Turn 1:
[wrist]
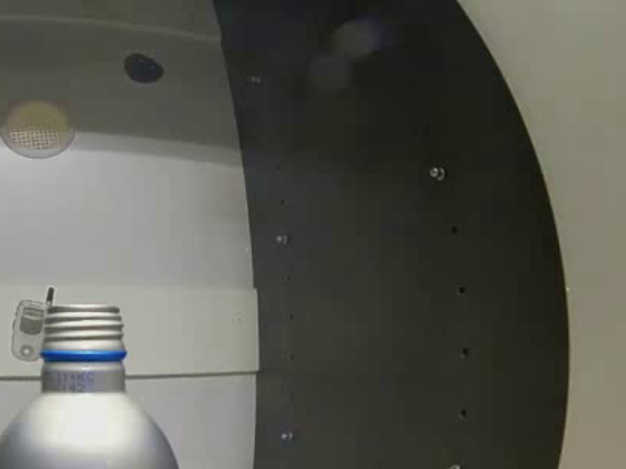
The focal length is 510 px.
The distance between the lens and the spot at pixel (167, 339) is thirty-four centimetres.
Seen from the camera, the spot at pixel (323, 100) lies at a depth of thirty-three centimetres.
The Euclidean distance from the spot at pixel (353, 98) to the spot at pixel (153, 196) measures eighteen centimetres.
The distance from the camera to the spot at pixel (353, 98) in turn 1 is thirty centimetres.
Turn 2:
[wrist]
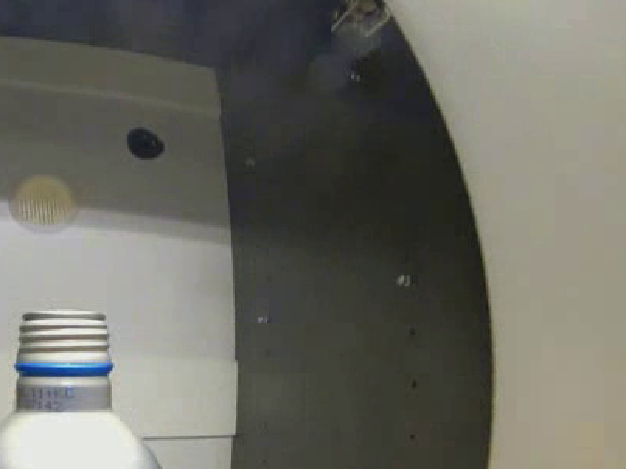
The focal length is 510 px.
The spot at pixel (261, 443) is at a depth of thirty-six centimetres.
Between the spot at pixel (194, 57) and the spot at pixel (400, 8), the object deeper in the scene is the spot at pixel (194, 57).
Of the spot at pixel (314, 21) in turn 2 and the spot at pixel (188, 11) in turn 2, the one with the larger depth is the spot at pixel (188, 11) in turn 2.
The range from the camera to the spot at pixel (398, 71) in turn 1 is twenty-seven centimetres.
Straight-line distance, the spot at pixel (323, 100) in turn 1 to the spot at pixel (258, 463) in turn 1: thirty centimetres.
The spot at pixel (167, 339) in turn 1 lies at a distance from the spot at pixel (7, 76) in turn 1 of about twenty-eight centimetres.
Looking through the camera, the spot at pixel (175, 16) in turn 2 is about forty-three centimetres away.
